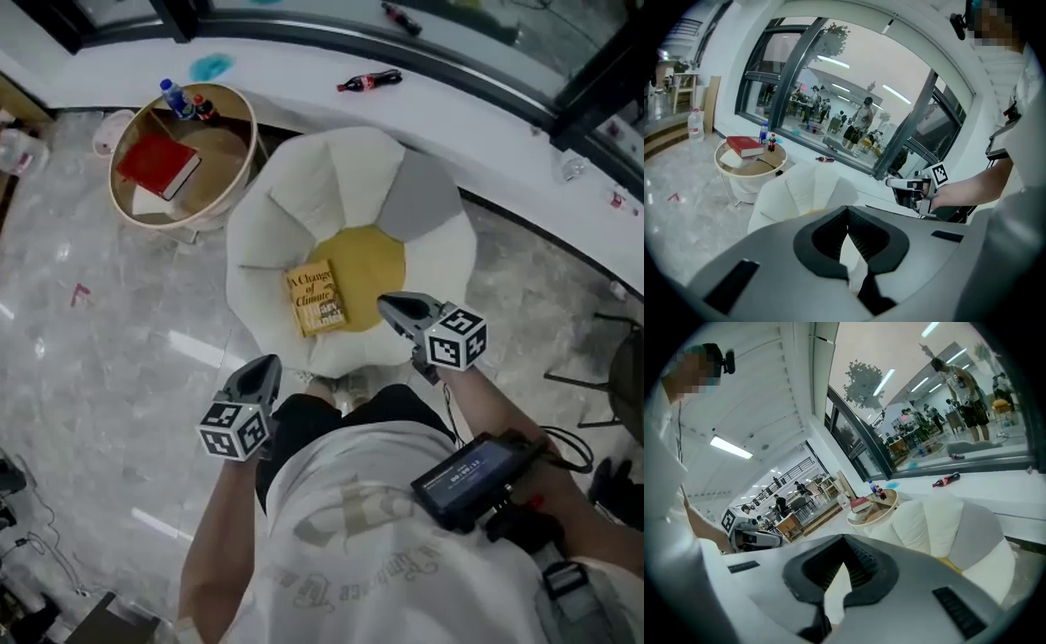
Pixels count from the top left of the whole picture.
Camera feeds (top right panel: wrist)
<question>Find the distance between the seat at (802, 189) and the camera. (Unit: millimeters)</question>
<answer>The seat at (802, 189) sits about 593 mm away.</answer>
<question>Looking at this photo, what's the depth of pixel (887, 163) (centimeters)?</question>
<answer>About 99.1 cm from the camera.</answer>
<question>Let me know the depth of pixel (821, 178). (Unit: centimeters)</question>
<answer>68.2 cm, roughly.</answer>
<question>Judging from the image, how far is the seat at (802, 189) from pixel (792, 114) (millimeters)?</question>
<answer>They're about 989 mm apart.</answer>
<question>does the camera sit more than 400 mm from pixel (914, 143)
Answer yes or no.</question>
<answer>yes</answer>
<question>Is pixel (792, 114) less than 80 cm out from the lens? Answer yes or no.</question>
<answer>no</answer>
